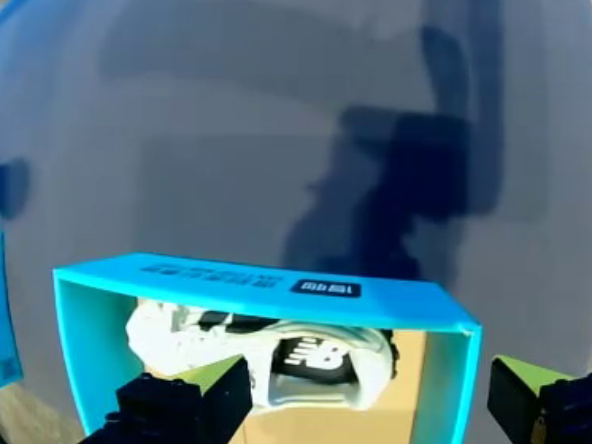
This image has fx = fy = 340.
Does the surface at (254, 72) appear closer to the camera than the surface at (538, 203) in this picture?
no
Which is further into the scene, the surface at (303, 298) or the surface at (411, 148)?
the surface at (411, 148)
What distance separates the surface at (429, 27) from the camera? No need to be exact.
322 millimetres
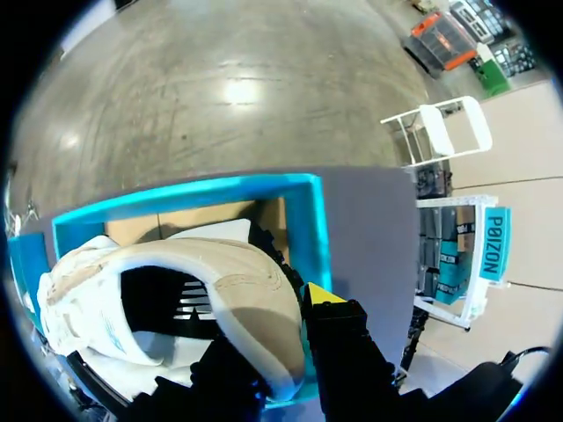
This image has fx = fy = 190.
Does the surface at (339, 247) appear closer to the camera than the surface at (196, 135) in this picture?
yes
Which is further into the scene, the surface at (419, 301) or the surface at (391, 190)?
the surface at (419, 301)
What distance separates the surface at (281, 92) from the camera? No need to be exact.
1090 millimetres
